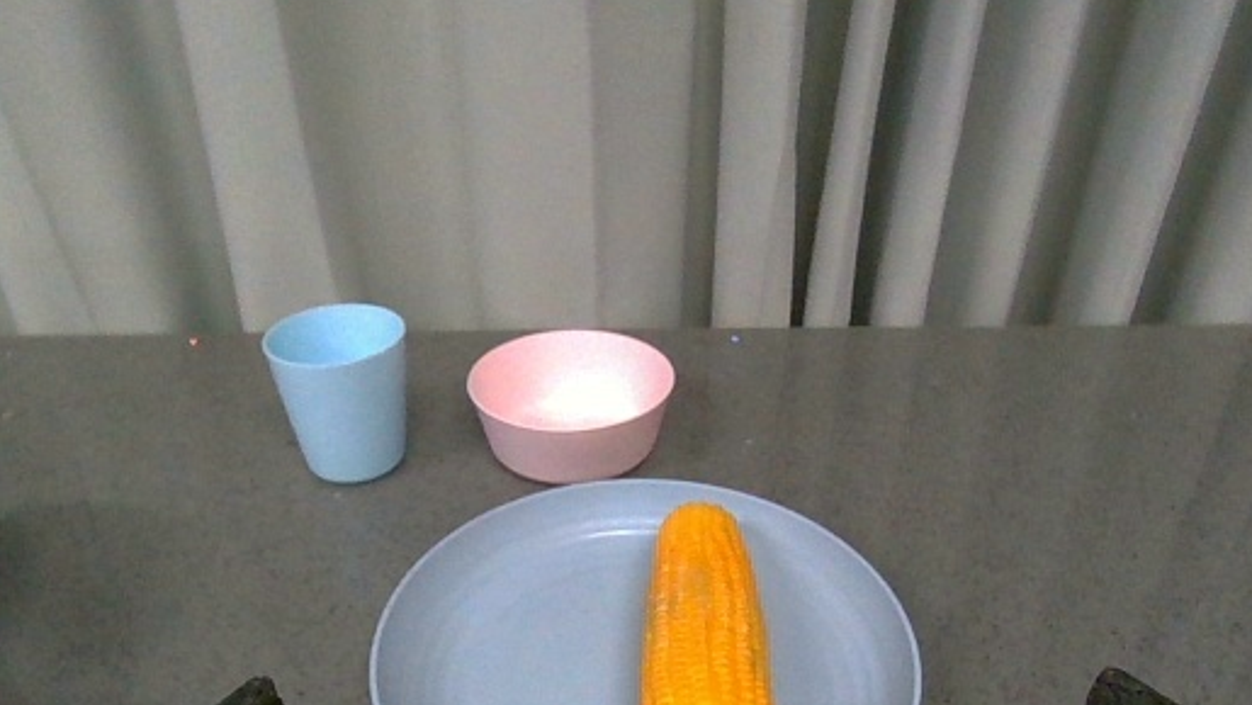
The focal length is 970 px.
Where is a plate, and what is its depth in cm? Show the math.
Pixel: (506, 667)
Edge pixels: (370, 680), (925, 680)
Size in the image = 925 - 370 = 555 px
True size ≈ 21.8 cm
Depth = focal length * true size / size in the image = 970 * 21.8 / 555 = 38.1 cm
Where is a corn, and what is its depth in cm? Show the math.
Pixel: (703, 655)
Edge pixels: (643, 658), (767, 658)
Size in the image = 767 - 643 = 124 px
True size ≈ 4.7 cm
Depth = focal length * true size / size in the image = 970 * 4.7 / 124 = 36.8 cm
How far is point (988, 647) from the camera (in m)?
0.435
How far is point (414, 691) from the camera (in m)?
0.392
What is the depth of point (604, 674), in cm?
41.4
